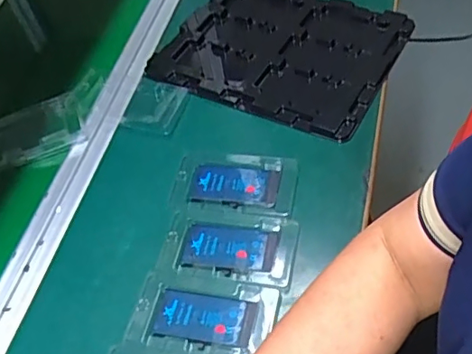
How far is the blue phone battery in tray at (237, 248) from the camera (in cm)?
51.6
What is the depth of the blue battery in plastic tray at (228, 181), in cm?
55.9
